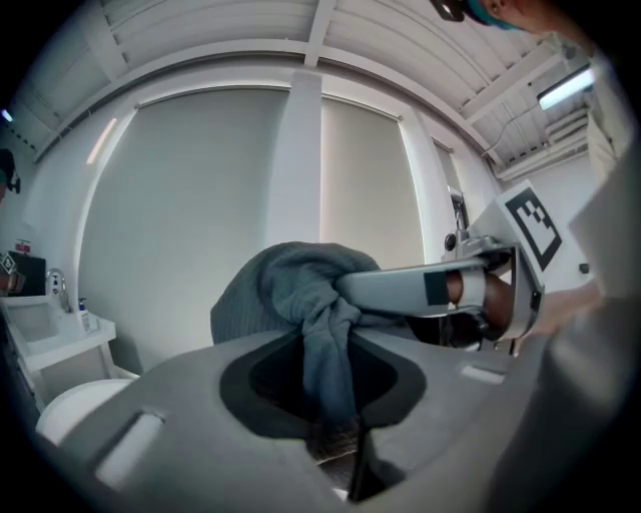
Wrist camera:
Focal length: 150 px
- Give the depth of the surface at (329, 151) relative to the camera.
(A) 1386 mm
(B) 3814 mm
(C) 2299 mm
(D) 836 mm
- D
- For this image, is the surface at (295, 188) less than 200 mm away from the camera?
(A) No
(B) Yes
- A
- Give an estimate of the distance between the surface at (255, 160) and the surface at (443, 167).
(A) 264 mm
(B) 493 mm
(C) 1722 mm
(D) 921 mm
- C
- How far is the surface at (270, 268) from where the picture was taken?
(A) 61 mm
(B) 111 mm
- B
